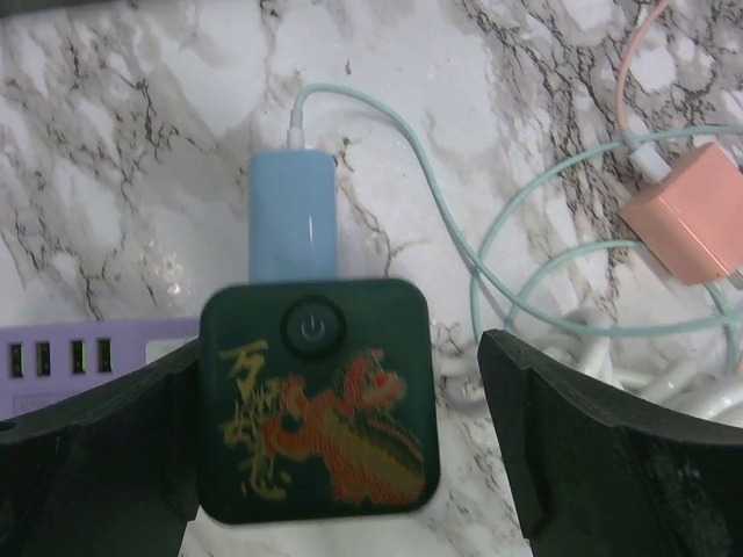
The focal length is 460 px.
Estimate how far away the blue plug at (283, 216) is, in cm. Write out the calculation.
Actual size ≈ 2.6 cm
Edges: (249, 216), (336, 216)
Size in the image = 336 − 249 = 87 px
Depth = focal length × actual size / size in the image = 460 × 2.6 / 87 = 13.7 cm
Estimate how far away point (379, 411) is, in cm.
10.0
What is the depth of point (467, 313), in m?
0.200
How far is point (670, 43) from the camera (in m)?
0.209
